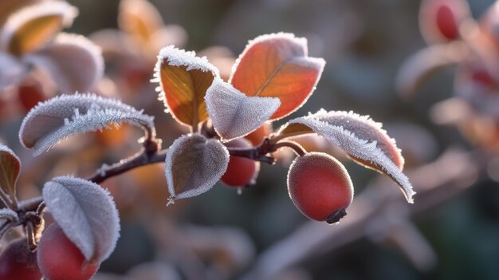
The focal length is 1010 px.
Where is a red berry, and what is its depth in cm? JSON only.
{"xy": [320, 187], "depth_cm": 16.4}
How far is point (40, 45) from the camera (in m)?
0.228
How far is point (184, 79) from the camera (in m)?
0.176
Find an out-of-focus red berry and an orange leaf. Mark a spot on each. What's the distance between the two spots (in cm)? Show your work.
Out-of-focus red berry: at (240, 166), depth: about 18.2 cm
Orange leaf: at (277, 71), depth: about 18.2 cm
Difference in the image plane: about 1.8 cm
Depth difference = 18.2 - 18.2 = 0.0 cm
Total distance = sqrt(difference in the image plane^2 + depth difference^2) = sqrt(1.8^2 + 0.0^2) = 1.8 cm
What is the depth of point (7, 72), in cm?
21.0
